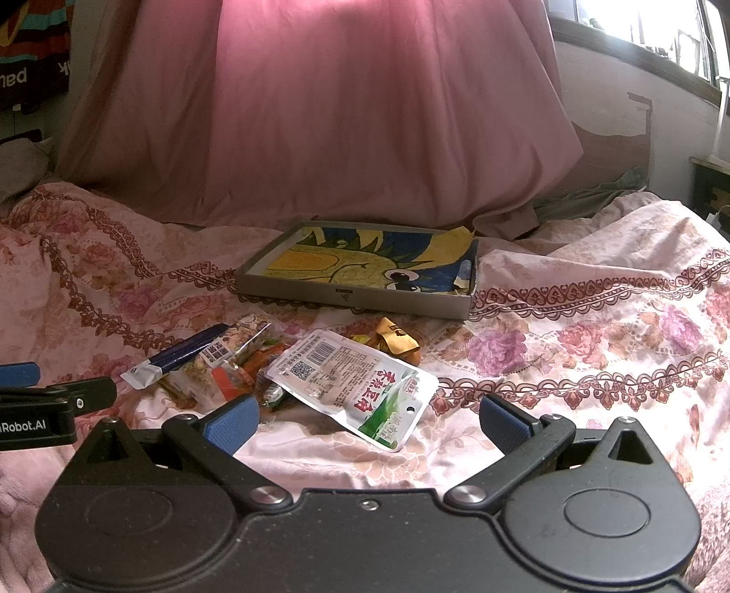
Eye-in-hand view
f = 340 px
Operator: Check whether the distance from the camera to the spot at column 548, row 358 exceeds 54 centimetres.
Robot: Nope.
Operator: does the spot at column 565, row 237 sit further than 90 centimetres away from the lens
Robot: Nope.
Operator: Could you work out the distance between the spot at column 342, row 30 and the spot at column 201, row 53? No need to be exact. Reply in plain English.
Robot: About 39 centimetres, straight-line.
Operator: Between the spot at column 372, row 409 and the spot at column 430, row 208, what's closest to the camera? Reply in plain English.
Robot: The spot at column 372, row 409, I think.
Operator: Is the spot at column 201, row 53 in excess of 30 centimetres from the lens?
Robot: Yep.
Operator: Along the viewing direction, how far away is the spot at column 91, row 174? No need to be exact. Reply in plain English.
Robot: Looks like 72 centimetres.
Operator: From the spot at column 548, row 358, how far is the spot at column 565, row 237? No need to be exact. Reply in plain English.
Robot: roughly 36 centimetres
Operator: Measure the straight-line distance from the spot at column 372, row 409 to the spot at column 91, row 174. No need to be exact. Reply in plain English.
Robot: Looks like 108 centimetres.
